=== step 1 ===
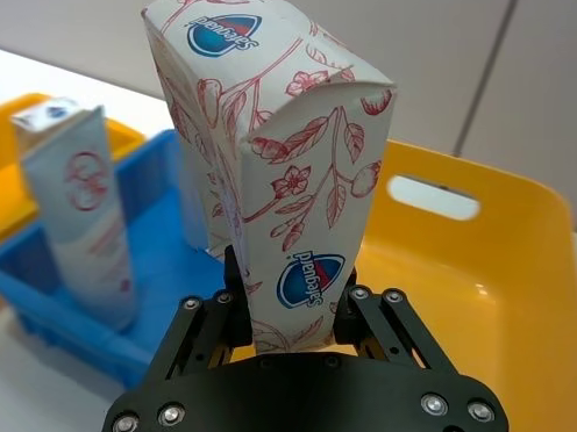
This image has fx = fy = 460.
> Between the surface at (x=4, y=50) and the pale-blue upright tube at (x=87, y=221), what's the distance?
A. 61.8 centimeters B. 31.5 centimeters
A.
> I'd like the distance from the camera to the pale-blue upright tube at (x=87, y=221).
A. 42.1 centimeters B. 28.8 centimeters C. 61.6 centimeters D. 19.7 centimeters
B.
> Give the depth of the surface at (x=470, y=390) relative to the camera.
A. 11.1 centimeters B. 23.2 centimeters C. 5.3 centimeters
A.
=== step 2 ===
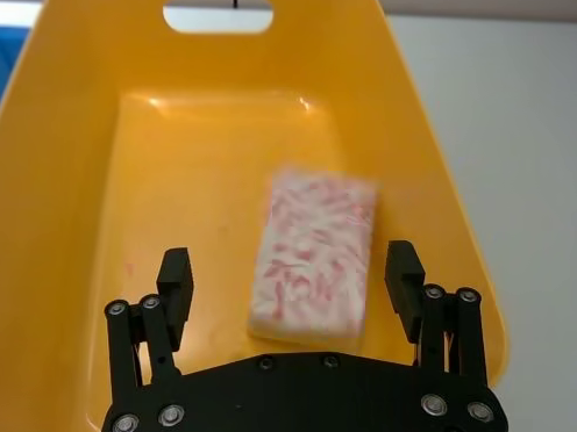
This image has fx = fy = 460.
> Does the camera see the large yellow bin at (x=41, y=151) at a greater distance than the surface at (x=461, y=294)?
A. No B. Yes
B.
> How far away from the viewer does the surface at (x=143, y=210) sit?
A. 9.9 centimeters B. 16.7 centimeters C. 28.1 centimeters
C.
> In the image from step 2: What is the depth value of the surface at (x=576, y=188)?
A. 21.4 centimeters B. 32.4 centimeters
B.
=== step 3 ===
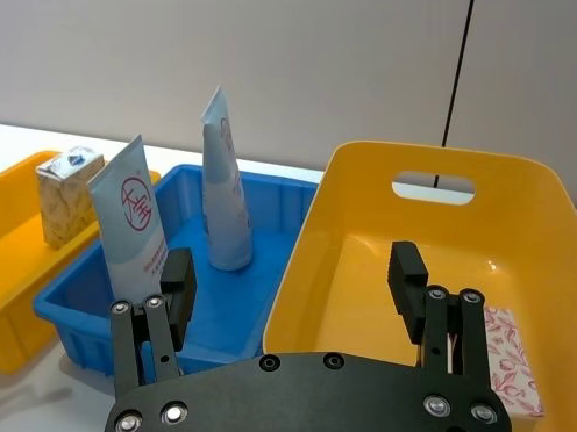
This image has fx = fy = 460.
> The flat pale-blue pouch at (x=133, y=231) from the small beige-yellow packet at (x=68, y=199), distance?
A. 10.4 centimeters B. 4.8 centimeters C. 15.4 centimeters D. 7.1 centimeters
C.
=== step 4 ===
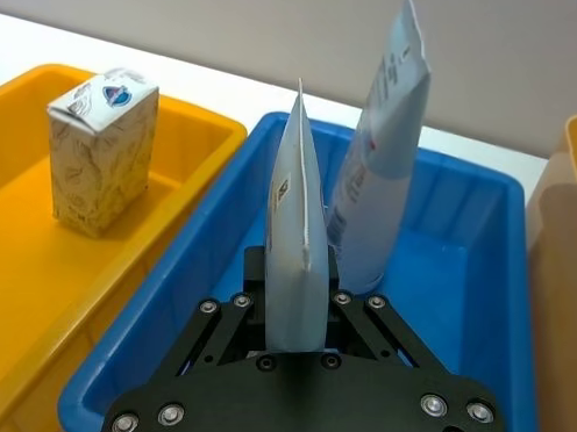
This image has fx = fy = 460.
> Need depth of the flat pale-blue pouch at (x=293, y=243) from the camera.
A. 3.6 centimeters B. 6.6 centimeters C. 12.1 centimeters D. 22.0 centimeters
C.
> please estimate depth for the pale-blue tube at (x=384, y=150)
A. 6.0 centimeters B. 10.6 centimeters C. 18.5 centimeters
C.
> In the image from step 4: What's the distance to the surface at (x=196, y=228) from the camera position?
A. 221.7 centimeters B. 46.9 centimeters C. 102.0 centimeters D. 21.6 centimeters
D.
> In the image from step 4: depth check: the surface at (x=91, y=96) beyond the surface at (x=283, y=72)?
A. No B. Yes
A.
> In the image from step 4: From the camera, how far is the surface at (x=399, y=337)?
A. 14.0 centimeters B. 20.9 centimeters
A.
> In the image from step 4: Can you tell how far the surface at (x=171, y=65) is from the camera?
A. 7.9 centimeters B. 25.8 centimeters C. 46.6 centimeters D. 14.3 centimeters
C.
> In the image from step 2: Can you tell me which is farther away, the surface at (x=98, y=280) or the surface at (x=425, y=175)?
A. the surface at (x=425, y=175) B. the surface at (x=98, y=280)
B.
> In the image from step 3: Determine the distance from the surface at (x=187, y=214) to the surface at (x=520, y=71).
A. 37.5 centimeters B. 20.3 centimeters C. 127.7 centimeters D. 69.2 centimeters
A.
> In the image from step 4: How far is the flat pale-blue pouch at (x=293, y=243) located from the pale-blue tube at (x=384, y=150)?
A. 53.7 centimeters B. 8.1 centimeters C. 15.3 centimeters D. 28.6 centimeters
B.
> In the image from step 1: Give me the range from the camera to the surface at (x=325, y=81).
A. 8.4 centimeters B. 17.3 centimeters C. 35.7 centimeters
A.
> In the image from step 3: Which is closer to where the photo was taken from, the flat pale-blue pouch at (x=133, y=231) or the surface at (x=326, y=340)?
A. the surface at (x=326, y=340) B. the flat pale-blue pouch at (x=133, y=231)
B.
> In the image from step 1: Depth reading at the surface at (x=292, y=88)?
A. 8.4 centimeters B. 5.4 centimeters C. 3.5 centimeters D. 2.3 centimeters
A.
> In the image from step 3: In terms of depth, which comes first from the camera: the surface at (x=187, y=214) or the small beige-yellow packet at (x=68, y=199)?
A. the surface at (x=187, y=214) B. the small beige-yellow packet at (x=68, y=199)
B.
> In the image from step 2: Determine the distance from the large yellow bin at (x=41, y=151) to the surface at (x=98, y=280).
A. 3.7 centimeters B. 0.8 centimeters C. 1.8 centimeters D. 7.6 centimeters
D.
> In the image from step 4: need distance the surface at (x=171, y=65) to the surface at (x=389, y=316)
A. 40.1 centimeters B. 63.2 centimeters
A.
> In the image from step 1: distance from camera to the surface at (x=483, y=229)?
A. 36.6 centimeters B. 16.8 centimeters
A.
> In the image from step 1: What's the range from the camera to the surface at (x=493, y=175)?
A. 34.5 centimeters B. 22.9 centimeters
A.
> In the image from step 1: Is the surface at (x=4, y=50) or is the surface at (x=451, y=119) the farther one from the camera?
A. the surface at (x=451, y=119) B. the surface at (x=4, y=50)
B.
